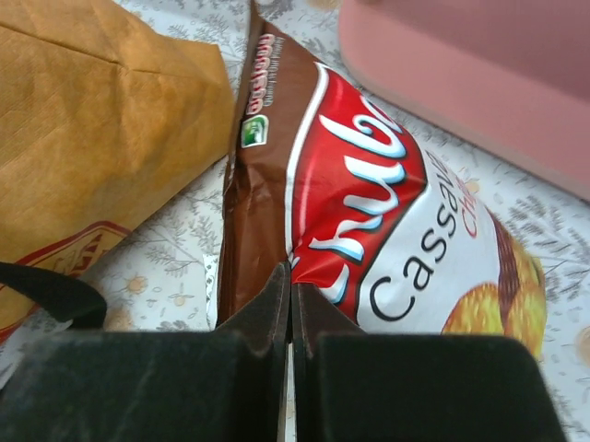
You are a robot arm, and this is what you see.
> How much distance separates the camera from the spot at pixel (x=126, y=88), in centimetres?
26.0 centimetres or so.
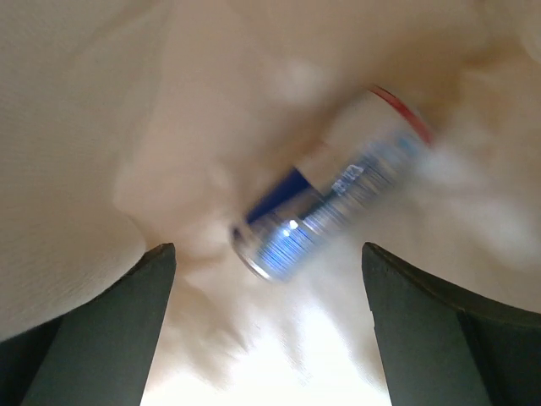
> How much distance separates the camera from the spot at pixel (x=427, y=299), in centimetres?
8.6 centimetres or so.
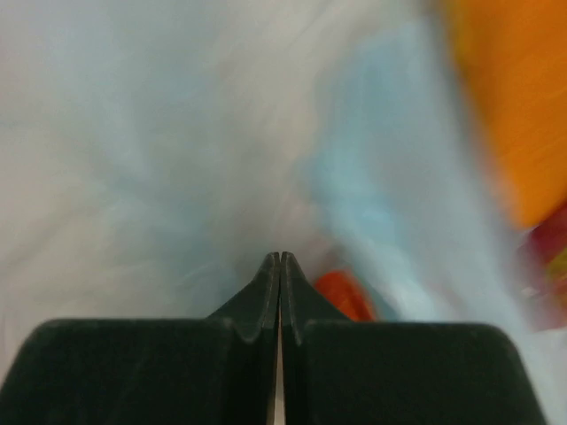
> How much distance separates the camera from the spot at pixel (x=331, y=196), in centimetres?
15.8 centimetres or so.
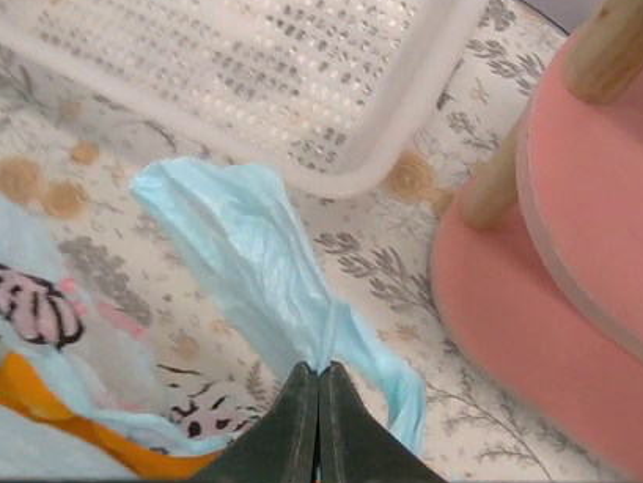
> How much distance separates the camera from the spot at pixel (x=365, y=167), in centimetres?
35.5 centimetres or so.
